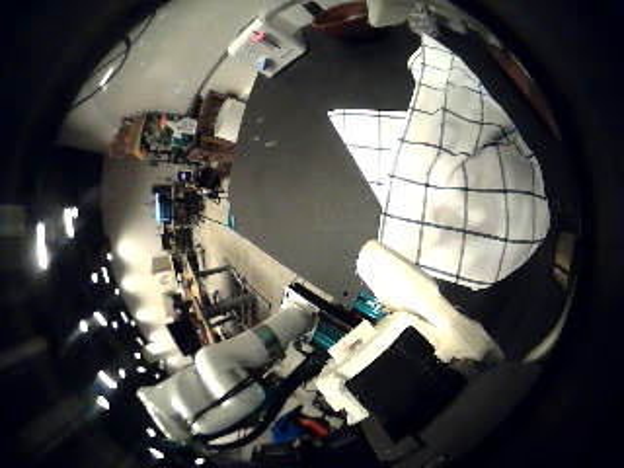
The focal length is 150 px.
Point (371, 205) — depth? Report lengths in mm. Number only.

228

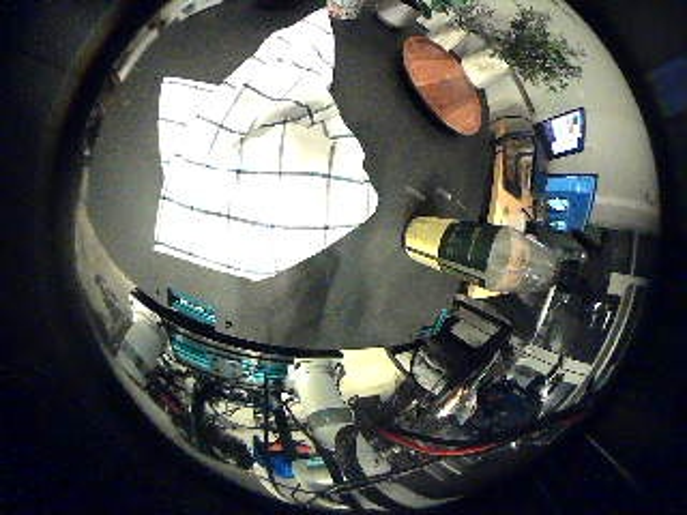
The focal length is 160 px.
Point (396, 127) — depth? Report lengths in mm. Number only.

262

